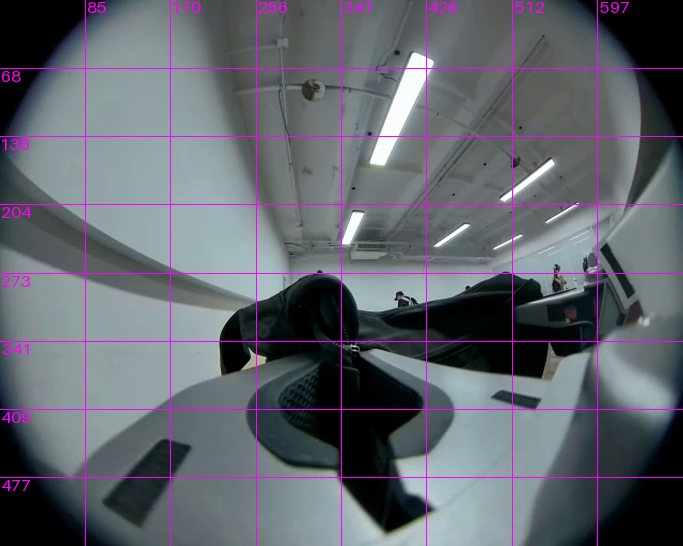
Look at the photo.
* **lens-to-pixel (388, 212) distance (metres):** 3.37
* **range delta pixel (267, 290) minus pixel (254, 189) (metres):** 0.52
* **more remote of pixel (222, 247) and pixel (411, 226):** pixel (411, 226)
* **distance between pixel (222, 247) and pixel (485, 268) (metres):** 7.83
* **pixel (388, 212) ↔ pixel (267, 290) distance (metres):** 2.91
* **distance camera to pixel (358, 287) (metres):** 4.27
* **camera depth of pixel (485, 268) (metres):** 5.13
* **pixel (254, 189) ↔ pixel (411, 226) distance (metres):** 3.83
